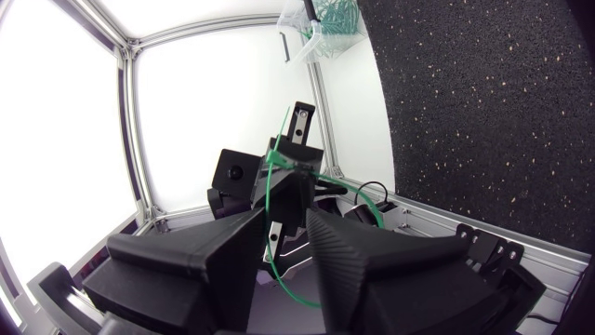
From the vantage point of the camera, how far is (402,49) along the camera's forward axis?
369mm

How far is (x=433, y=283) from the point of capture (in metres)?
0.034

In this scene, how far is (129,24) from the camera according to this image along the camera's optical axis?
47.6cm

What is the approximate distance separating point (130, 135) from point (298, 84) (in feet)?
2.277

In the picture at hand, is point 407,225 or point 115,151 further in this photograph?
point 115,151

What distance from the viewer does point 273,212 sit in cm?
16.7

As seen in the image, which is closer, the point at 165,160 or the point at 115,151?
the point at 115,151

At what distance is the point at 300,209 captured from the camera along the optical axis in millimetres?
162

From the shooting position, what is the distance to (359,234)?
64 mm

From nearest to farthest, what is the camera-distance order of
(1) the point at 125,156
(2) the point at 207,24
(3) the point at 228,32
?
(1) the point at 125,156 → (2) the point at 207,24 → (3) the point at 228,32

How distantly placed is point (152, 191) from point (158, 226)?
139 millimetres

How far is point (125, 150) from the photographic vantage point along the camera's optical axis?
24.07 inches

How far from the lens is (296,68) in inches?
31.90

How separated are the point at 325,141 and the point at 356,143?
181 mm

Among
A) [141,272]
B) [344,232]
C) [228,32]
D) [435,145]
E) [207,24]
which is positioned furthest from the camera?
[228,32]

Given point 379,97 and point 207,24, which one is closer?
point 379,97

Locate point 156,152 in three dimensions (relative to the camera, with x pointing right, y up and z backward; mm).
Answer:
(-500, 18, -690)

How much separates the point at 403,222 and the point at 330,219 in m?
0.472

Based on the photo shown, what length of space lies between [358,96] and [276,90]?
0.332m

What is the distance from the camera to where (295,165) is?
0.359 ft

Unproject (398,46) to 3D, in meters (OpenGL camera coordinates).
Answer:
(0.242, 0.245, -0.375)

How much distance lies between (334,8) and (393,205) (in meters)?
0.538

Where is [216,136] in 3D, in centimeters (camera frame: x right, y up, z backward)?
(-26.9, 7.6, -74.9)
